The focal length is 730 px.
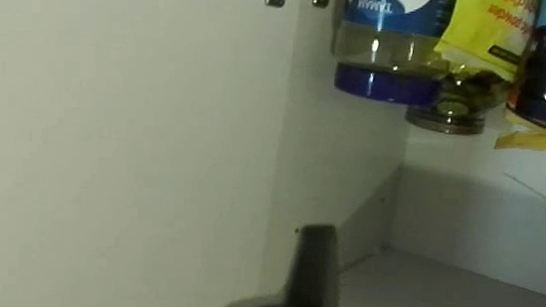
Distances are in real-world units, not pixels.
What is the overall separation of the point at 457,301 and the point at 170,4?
44.4 cm

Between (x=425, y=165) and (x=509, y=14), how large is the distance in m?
0.307

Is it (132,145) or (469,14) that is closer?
(132,145)

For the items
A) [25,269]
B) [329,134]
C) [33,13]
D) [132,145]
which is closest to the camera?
[33,13]

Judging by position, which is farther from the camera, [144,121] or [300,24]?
[300,24]

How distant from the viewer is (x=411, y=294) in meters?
0.767

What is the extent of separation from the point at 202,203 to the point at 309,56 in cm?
16.1

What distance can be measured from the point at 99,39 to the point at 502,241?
52.2 cm

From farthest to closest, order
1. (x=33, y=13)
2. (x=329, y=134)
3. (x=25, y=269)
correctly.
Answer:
1. (x=329, y=134)
2. (x=25, y=269)
3. (x=33, y=13)

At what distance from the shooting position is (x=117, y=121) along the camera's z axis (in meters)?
0.493

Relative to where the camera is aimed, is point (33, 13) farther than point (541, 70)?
No

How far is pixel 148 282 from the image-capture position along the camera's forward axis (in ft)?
1.823

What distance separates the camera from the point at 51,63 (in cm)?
44.4

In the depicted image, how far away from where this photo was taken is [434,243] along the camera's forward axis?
0.857m

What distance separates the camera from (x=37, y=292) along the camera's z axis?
47.5 cm

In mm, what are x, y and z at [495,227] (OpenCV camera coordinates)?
(254, 84, 806)

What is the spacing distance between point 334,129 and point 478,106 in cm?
14.2

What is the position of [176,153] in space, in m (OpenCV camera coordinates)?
(-0.067, 0.000, 0.544)

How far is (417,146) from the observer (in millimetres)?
863

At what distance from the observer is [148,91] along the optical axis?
0.507 metres

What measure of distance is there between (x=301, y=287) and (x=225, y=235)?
0.495m

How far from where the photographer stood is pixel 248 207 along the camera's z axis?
625 millimetres

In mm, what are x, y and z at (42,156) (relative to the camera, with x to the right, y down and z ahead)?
(-131, 2, 454)
